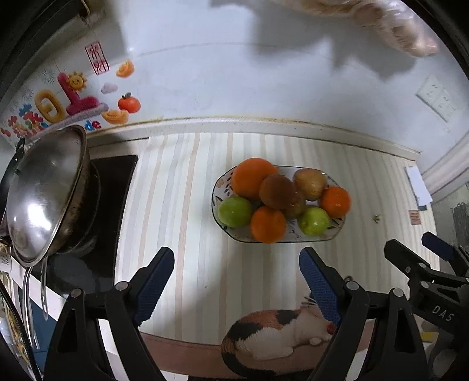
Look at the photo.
Would you mind estimating how wide the dark brown fruit seen at column 277, row 189 is? [millimeters] Roughly is fine.

About 54 millimetres

Using depth, how far is the plate seen at column 222, row 189 from the dark brown fruit seen at column 277, row 189? [millimeters] Roughly is fine.

About 129 millimetres

the depth at the dark brown fruit seen at column 277, row 189? [millimeters] Roughly is fine.

About 256 millimetres

